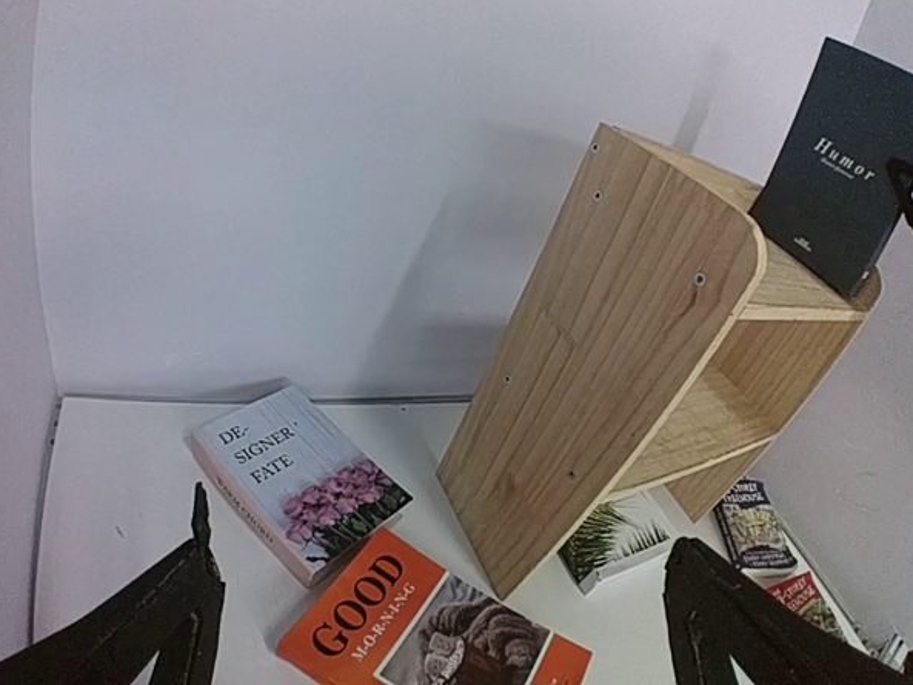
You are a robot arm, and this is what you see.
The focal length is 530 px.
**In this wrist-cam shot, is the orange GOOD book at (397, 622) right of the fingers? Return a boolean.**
False

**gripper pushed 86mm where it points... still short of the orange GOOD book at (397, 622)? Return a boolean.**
True

